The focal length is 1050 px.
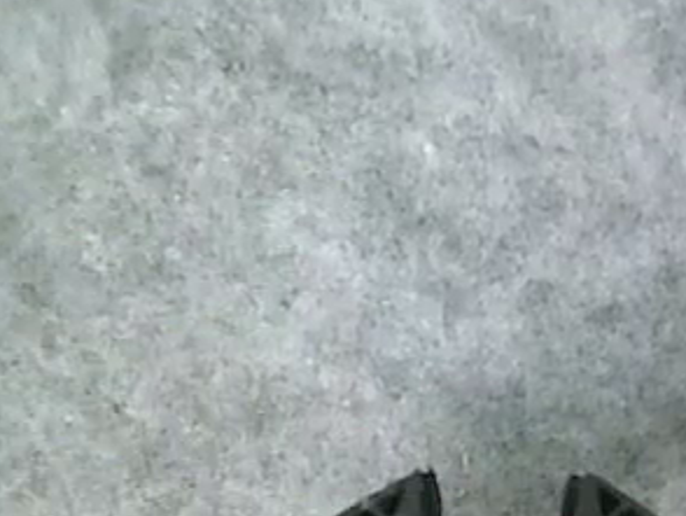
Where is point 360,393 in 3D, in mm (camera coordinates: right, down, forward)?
(2, 19, 151)

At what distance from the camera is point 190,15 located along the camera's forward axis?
0.161 metres

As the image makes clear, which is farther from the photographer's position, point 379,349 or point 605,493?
point 379,349

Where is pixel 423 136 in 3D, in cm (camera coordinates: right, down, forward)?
(1.2, -1.8, 15.7)

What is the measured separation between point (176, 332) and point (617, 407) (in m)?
0.064

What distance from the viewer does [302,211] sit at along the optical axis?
0.156m

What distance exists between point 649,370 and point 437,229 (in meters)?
0.038

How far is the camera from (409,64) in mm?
159

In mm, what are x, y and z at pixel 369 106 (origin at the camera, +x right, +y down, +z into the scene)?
(4, -22, 158)

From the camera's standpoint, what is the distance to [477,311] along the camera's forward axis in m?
0.153

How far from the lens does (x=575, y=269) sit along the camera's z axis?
15.3 cm

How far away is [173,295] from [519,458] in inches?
2.14

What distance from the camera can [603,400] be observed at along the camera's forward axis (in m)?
0.149

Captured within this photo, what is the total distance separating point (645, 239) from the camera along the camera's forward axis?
0.502 ft

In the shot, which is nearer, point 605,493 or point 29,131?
point 605,493

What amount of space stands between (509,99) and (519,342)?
0.036 m

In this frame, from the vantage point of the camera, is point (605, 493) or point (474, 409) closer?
point (605, 493)

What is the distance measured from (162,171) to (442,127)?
4.1 cm

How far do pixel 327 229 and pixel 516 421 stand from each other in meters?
0.039

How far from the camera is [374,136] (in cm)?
15.8

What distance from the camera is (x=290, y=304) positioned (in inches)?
6.07
